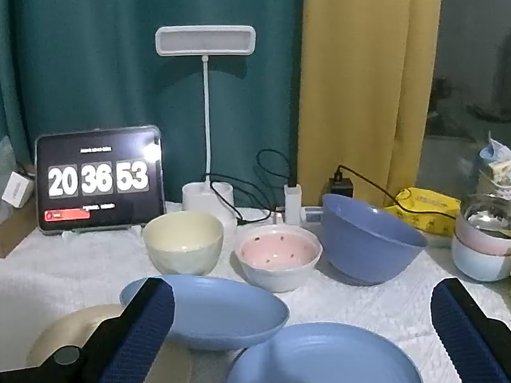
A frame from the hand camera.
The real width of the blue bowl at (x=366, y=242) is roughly 12.7 centimeters.
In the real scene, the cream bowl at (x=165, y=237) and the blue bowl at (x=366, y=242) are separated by 30.4 centimeters, point to point.
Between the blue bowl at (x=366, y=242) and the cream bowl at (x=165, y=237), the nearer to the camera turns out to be the blue bowl.
